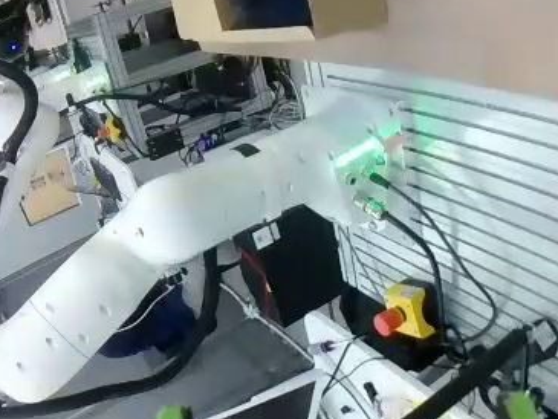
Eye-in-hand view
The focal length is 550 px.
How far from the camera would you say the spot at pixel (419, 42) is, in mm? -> Looks like 456 millimeters.
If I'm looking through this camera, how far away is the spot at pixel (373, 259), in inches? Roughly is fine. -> The spot at pixel (373, 259) sits about 33 inches away.
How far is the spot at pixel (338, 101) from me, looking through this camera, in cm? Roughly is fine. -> Roughly 76 centimeters from the viewpoint.
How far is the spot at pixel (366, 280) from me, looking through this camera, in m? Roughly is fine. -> I'd estimate 0.88 meters.
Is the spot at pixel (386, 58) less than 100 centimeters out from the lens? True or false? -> true
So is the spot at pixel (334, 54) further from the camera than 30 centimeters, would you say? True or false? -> true
